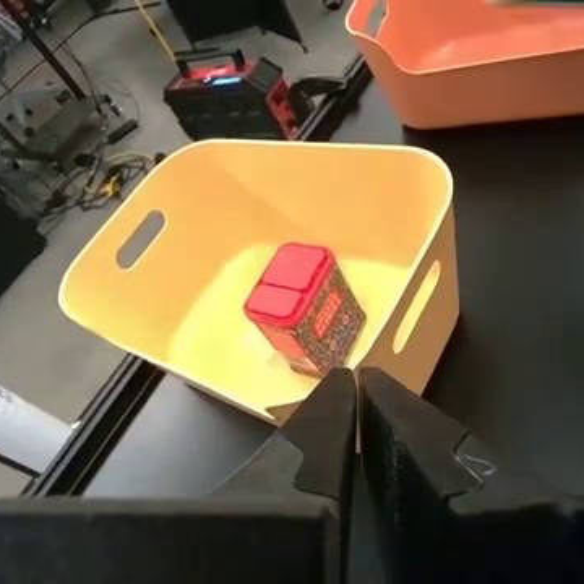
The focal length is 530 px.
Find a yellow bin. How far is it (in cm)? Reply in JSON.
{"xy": [236, 197], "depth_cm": 47.2}
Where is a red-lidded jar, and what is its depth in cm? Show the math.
Pixel: (305, 310)
Endpoints: (271, 341), (343, 278)
Span in the image = √((343 − 271)² + (341 − 278)²) = 96 px
Physical span ≈ 6.7 cm
Depth = focal length × physical span / span in the image = 530 × 6.7 / 96 = 37.0 cm
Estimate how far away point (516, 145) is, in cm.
46.9
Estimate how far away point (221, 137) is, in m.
2.03
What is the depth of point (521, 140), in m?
0.47
